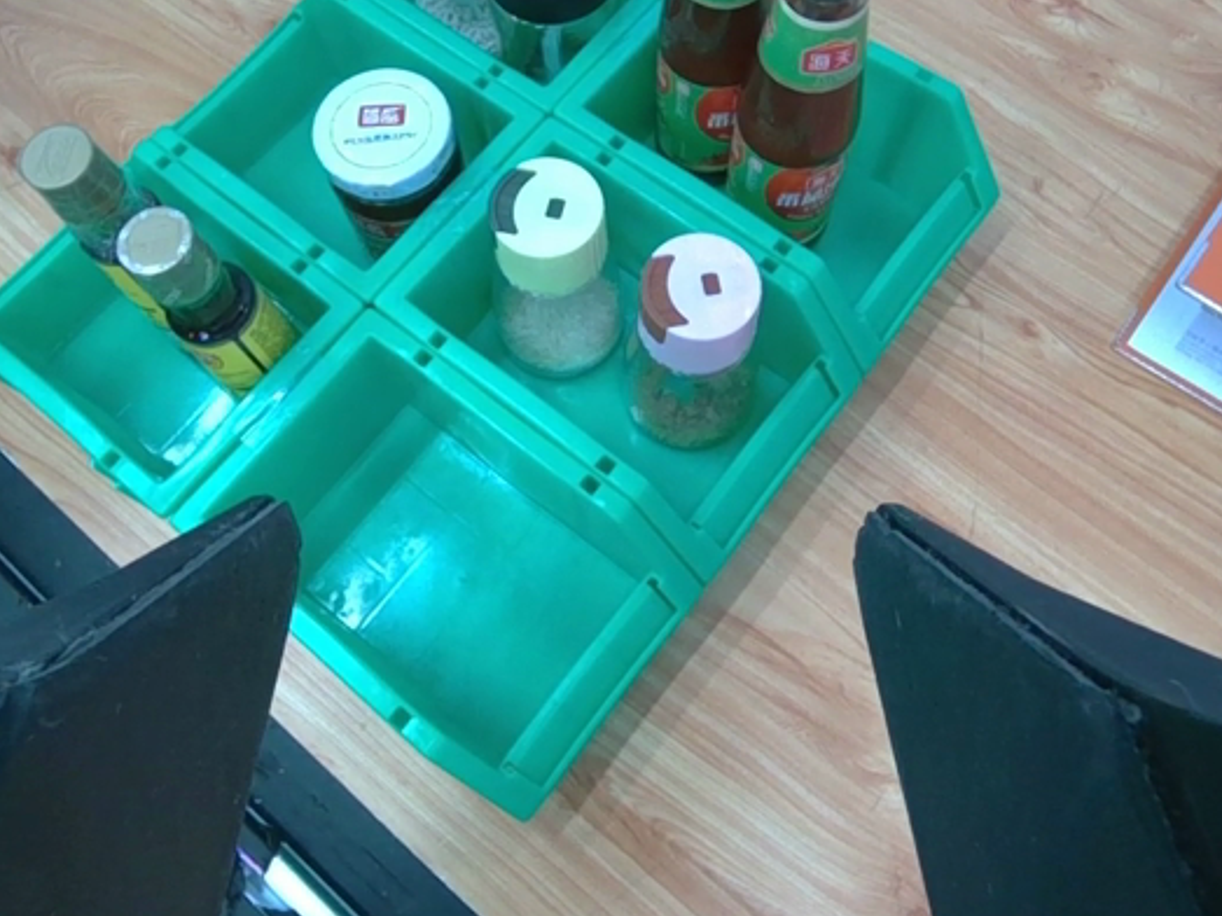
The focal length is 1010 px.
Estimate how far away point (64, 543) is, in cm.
48.8
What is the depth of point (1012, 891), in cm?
9.5
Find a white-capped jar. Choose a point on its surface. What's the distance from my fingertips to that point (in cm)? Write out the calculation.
Where the fingertips would meet: pixel (574, 527), depth: about 14.9 cm
White-capped jar: pixel (386, 141), depth: about 43.3 cm
Ahead = object depth - fingertip depth = 43.3 - 14.9 = 28.4 cm
Right of the fingertips: about -8.2 cm
Down from the fingertips: about -13.2 cm
Straight-line distance = sqrt(ahead^2 + right^2 + down^2) = sqrt(28.4^2 + (-8.2)^2 + (-13.2)^2) = 32.4 cm
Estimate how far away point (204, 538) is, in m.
0.125
